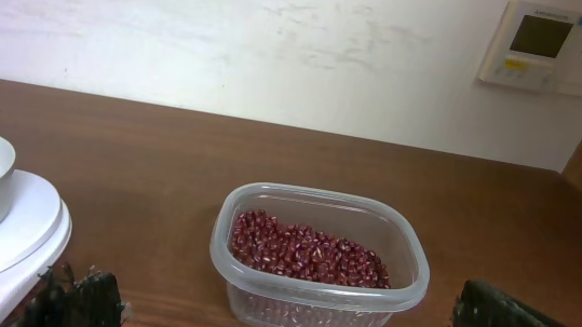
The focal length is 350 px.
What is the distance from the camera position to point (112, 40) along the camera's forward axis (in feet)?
1.85

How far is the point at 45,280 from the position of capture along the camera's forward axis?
275 mm

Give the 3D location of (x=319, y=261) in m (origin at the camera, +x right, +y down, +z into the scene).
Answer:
(0.022, 0.076, 0.270)

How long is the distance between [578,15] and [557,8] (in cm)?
3.5

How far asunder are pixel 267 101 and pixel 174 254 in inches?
13.74

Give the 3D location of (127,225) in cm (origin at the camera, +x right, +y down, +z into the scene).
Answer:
(-16.1, 6.1, 34.6)

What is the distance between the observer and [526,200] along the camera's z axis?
0.54m

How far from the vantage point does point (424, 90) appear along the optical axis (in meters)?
0.59

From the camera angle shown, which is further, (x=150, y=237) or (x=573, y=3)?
(x=573, y=3)

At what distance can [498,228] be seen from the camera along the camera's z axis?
1.498ft

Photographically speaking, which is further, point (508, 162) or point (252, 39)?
point (508, 162)

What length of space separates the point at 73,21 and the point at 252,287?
0.55 meters

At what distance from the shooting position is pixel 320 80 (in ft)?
1.93

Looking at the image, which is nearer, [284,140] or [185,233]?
[185,233]

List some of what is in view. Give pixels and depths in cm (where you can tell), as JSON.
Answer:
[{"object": "beans", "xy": [307, 249], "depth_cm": 28.1}, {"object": "clear plastic tub", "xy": [398, 236]}]

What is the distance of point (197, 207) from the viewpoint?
0.39 metres

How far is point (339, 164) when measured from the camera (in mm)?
534

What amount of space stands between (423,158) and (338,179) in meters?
0.20
